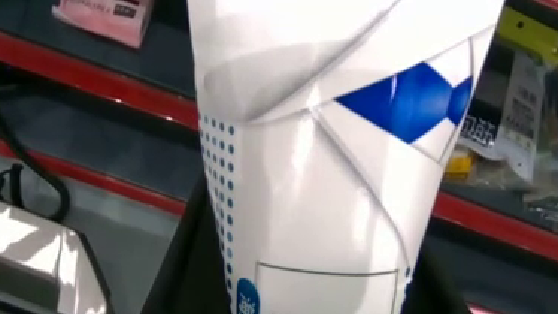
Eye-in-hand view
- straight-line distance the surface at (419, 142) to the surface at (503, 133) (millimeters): 664
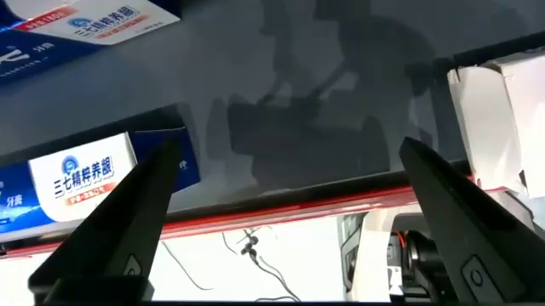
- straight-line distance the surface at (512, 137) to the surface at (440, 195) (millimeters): 53
